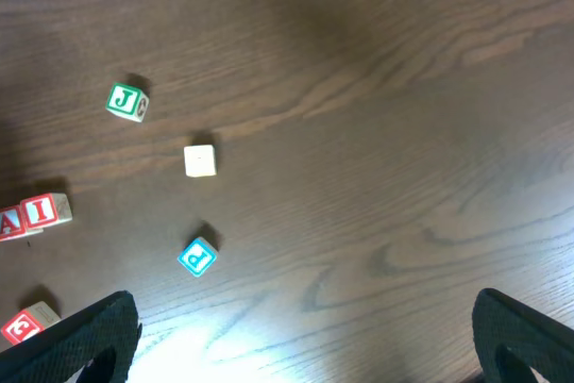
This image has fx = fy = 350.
Say whether the arm needs to shift left or right to align with the cube @ (200, 153).
Answer:
left
What's the horizontal offset of the red-and-white block @ (6, 218) from the tool tip in this view (inches)?
Answer:
left by 11.6 inches
Depth reading at the cube @ (200, 153) (inches)?
Answer:
14.6 inches
